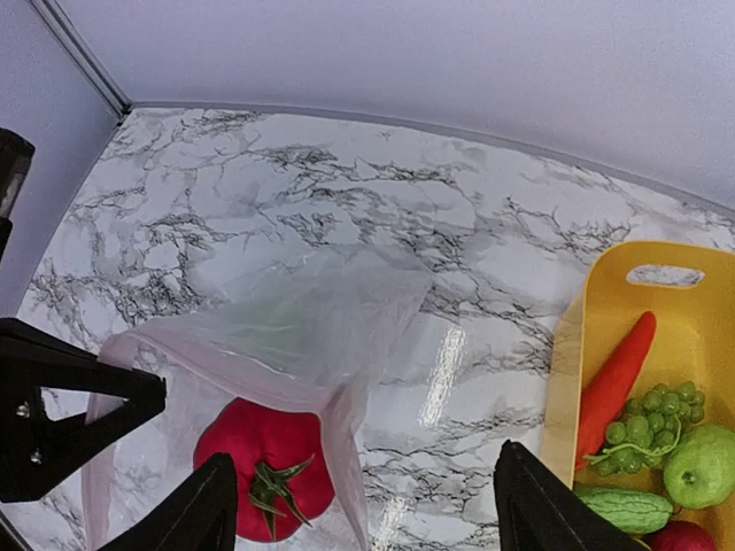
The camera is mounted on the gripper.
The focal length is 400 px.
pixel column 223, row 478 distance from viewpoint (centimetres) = 9
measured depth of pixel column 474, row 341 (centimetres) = 35
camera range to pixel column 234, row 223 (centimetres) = 45
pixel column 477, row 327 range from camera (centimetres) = 36
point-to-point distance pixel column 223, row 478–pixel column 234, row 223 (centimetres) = 40
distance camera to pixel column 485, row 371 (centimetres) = 34
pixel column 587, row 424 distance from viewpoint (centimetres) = 26
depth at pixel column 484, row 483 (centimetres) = 30
